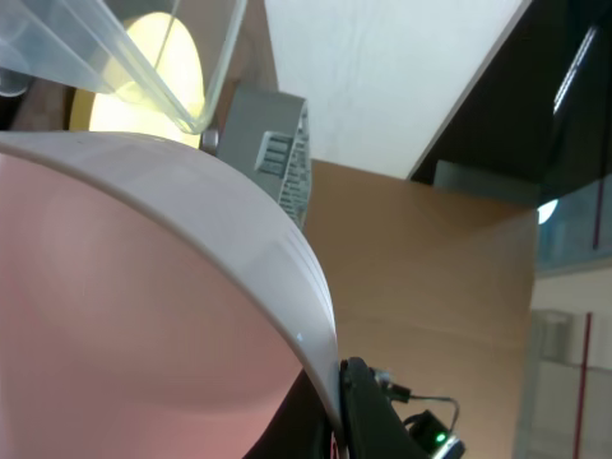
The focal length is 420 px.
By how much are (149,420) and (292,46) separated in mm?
702

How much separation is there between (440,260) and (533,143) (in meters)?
0.388

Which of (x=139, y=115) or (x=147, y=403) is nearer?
(x=147, y=403)

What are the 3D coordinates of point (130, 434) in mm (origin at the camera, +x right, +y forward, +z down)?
(-57, 138, 67)

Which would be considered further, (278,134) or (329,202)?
(329,202)

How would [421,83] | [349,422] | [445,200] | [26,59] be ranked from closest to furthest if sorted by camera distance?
[349,422]
[26,59]
[421,83]
[445,200]

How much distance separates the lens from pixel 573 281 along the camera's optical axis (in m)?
2.516

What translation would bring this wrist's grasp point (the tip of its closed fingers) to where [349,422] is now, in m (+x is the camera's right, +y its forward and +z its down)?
(0.002, -0.032, -0.004)

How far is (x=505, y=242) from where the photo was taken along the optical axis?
114.8 centimetres

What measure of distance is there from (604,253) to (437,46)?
222.2 centimetres

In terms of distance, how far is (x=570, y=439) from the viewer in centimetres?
264.1

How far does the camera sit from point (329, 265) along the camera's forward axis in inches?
45.60

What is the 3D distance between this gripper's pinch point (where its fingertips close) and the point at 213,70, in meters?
0.177

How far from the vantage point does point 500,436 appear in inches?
41.57

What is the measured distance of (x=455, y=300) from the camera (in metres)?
1.123

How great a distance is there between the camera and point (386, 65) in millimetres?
718

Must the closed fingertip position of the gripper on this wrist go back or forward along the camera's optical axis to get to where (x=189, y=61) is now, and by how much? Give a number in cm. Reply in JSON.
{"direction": "forward", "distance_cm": 12.0}

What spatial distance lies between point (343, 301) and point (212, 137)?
2.392ft

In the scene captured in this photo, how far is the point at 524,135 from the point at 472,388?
2.199ft

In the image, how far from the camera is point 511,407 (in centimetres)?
106.7

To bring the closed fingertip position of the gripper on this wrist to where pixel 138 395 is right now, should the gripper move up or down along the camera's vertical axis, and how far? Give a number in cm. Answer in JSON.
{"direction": "down", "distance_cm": 2.3}

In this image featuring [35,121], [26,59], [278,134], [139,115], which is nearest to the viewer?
[26,59]

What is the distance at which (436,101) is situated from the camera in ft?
2.600

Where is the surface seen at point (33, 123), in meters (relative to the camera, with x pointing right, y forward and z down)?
(-0.155, 0.244, -0.061)

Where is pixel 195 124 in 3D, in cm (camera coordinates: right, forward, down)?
(-5.4, 20.6, -5.1)

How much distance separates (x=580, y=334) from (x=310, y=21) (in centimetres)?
281.6

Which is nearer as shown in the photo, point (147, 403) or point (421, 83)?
point (147, 403)
